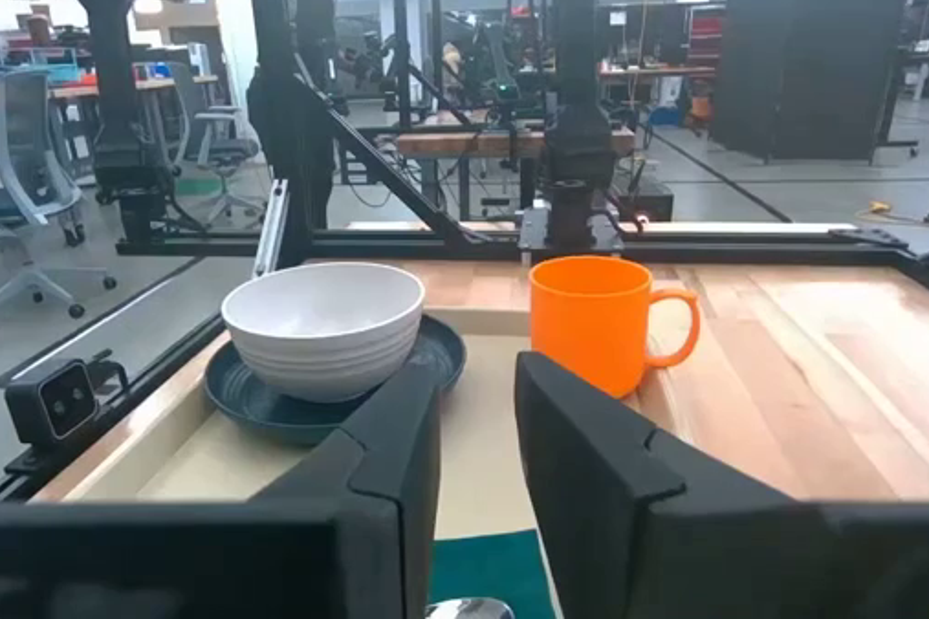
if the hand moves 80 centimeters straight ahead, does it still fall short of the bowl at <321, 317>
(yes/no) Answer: no
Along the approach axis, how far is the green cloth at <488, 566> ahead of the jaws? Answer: About 12.7 centimeters, forward only.
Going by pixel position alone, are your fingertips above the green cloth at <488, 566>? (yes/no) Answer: Yes.
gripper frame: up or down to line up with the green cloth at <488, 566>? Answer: Move the gripper down.
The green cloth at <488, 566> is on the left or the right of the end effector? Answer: right
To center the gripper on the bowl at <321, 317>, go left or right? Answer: Left.
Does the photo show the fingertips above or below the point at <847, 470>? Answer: In the photo, the fingertips are above the point at <847, 470>.
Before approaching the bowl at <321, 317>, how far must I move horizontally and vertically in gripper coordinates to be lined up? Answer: Move the gripper 10.5 centimeters to the left and 14.6 centimeters down.
